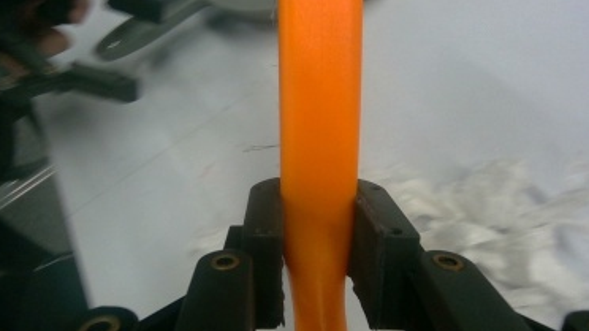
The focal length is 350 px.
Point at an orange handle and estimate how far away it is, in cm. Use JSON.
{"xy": [319, 21], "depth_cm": 8.2}
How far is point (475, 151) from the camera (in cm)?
21.6
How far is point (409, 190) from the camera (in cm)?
21.7
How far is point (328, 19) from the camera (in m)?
0.082
